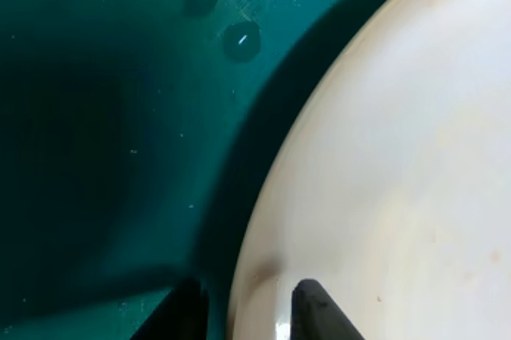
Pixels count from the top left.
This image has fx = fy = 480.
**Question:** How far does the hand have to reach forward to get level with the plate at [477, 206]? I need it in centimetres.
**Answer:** That'd be 2.1 cm.

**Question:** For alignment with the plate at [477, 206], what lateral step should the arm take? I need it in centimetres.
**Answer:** 5.4 cm to the right.

